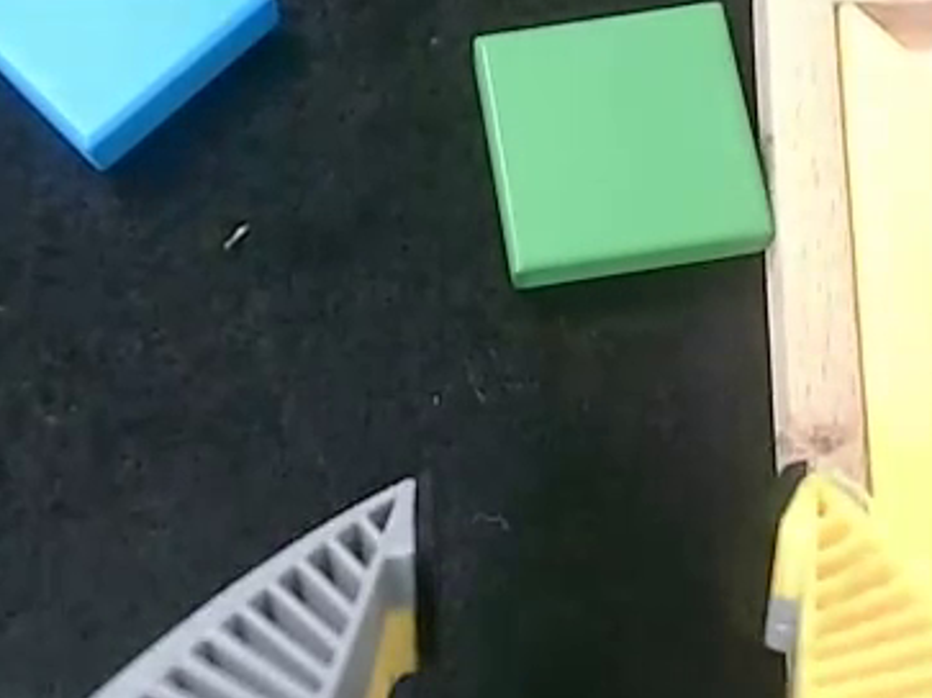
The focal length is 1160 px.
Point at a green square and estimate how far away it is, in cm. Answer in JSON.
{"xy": [622, 139], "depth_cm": 15.5}
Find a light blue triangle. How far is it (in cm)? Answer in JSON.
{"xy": [111, 52], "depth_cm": 15.9}
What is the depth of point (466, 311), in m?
0.158
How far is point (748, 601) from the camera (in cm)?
14.9
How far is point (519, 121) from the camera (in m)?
0.156
